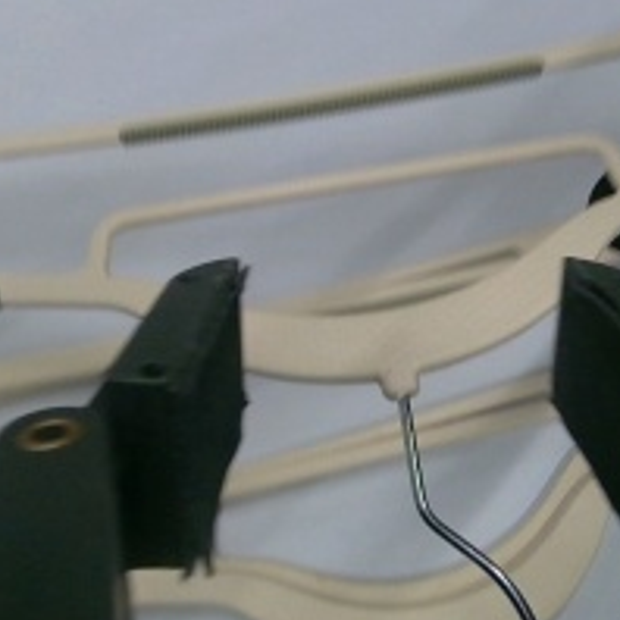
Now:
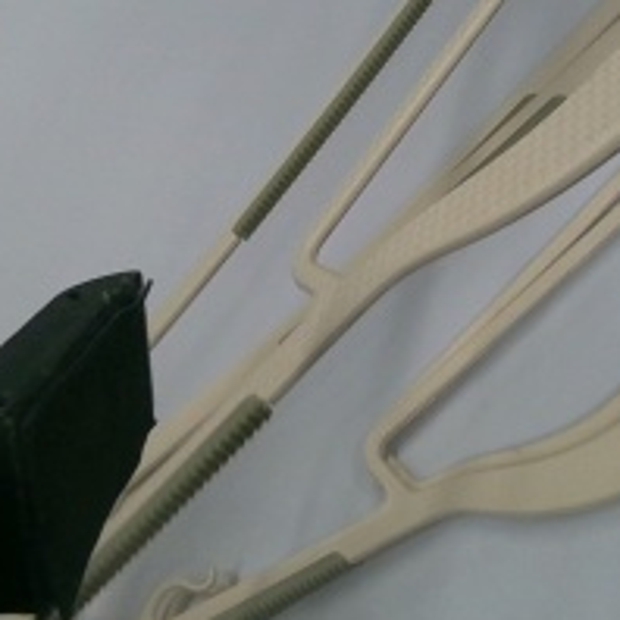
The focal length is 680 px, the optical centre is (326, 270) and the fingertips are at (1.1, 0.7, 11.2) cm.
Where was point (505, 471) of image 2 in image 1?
[300, 596]
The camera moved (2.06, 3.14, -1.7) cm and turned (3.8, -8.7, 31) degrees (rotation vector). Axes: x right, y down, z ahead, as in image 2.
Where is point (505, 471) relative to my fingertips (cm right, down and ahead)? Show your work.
Same point in image 1: (300, 596)
Lens distortion: small
Without the rotation = (300, 596) rotated by (-3.8, 8.7, -31) degrees = (595, 597)
Disparity in y = 597 - 471 = 126 px
Pixels from centre = 597 - 270 = 327 px
Depth = (focal length * move down - pixels from centre * move ahead) / disparity = (680 * 3.14 - 327 * (-1.7)) / 126 = (2135.2 - (-555.9)) / 126 = 2691.1 / 126 = 21.4 cm
Right of the camera = (x - centre x) * depth / focal length = (505 - 326) * 21.4 / 680 = 5.6 cm
Down from the camera = (y - centre y) * depth / focal length = (471 - 270) * 21.4 / 680 = 6.3 cm
Offset = (right, down, depth) - fingertips = (5.6, 6.3, 21.4) - (1.1, 0.7, 11.2) = (4.5, 5.6, 10.2) cm
Would closing now pinch that exact spot? no
